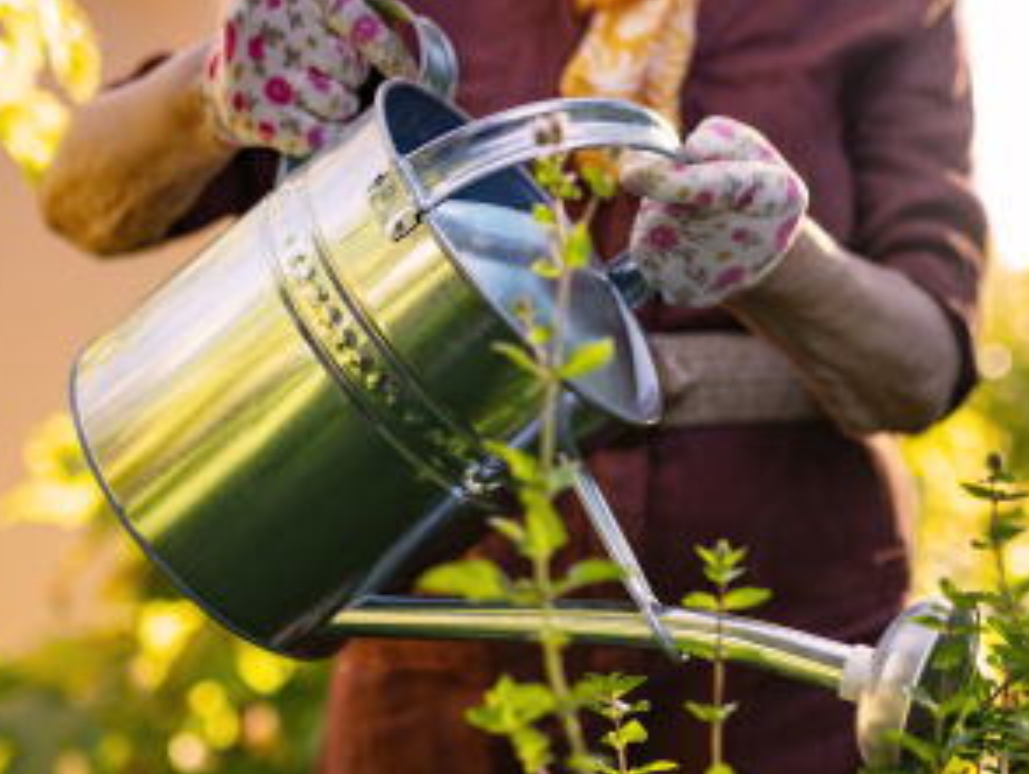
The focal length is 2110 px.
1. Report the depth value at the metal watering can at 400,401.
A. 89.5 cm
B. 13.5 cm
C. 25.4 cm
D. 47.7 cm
A.
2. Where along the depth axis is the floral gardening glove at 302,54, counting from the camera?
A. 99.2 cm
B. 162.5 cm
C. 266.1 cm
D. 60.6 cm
A.
